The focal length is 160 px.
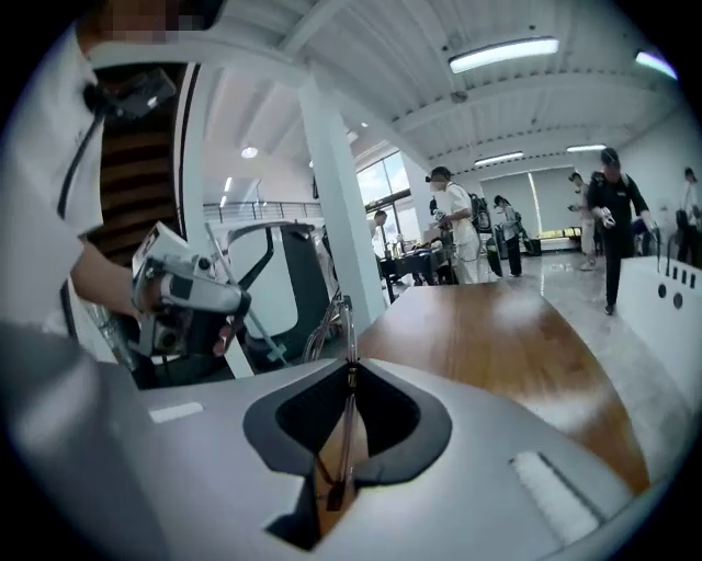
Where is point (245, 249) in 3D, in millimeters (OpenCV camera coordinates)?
(-743, -192, 1023)

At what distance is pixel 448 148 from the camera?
9.240 ft

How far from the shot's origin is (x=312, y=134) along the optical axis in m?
1.029

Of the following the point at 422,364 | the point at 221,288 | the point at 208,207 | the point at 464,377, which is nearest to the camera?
the point at 221,288

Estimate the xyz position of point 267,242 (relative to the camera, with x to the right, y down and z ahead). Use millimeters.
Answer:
(-611, -245, 1096)

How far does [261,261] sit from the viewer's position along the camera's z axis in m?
1.069

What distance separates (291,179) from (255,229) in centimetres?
683.4

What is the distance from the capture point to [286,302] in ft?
3.793

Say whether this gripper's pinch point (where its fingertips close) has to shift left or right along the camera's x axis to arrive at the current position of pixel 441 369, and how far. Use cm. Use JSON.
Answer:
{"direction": "right", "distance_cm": 19.2}

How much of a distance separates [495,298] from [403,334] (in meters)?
0.404

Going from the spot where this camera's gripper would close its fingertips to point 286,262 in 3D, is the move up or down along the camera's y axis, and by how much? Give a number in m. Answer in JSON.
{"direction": "up", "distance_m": 0.161}

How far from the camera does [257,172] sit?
520.4cm

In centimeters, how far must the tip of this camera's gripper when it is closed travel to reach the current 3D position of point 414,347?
35.2

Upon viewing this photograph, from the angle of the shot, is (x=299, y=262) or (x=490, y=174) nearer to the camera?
(x=299, y=262)

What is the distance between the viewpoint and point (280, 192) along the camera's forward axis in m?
5.997

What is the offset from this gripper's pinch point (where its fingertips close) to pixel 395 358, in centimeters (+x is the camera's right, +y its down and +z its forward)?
(10.9, 14.3, 25.9)

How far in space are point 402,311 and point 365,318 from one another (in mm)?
573

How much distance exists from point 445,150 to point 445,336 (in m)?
4.356

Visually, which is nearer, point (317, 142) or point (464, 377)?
point (464, 377)

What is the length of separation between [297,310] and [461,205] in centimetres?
173.2

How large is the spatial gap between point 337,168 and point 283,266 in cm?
78.5

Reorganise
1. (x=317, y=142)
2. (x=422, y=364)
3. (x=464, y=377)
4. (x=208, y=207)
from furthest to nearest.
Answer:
(x=208, y=207) > (x=317, y=142) > (x=422, y=364) > (x=464, y=377)

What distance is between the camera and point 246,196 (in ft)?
17.984

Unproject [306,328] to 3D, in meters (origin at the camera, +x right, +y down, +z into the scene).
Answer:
(-0.357, 0.399, 1.231)

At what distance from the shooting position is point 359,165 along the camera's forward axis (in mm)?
6328

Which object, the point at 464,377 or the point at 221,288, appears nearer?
the point at 221,288

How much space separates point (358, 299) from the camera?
1.165 metres
